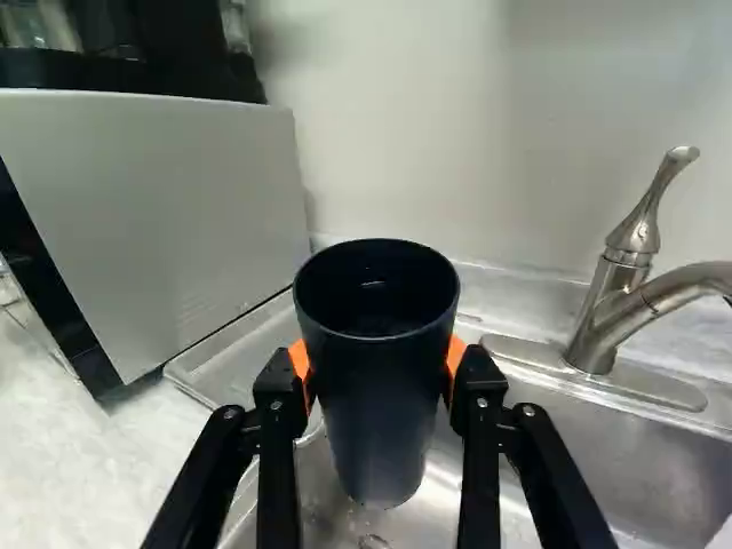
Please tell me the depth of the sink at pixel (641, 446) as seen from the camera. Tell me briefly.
Roughly 0.319 m.

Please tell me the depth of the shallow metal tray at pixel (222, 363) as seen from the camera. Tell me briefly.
Roughly 0.384 m.

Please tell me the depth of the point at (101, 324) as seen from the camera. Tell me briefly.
Roughly 0.277 m.

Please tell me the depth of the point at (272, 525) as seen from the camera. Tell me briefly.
Roughly 0.080 m.

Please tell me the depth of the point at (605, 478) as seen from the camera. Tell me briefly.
Roughly 0.350 m.

